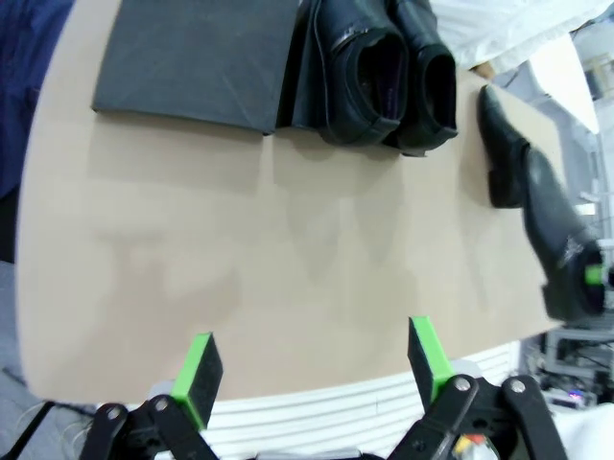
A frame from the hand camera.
**The surface at x=399, y=69 — depth, in inches?**
13.7

**Does the surface at x=176, y=78 lie beyond 20 inches of the camera? Answer yes or no.**
no

**how far behind the surface at x=327, y=372, depth-wise, is the surface at x=600, y=165, in inches?**
105.0

**Figure out whether the surface at x=308, y=32 or the surface at x=588, y=154 is nearer the camera.**
surface at x=308, y=32

**Could you estimate how far the surface at x=448, y=170 is from the camera, in inches?**
23.5

**If you measured straight from the surface at x=176, y=78 to the surface at x=588, y=154 with a ruler, what would you get, in inches?**
176.3

**Estimate the real-world distance between the surface at x=600, y=165 and the surface at x=448, y=170. Answer in inches.**
166.8

**Find the real distance, not the image one, between the surface at x=327, y=372 and the surface at x=308, y=32. Answer in inches.**
17.8

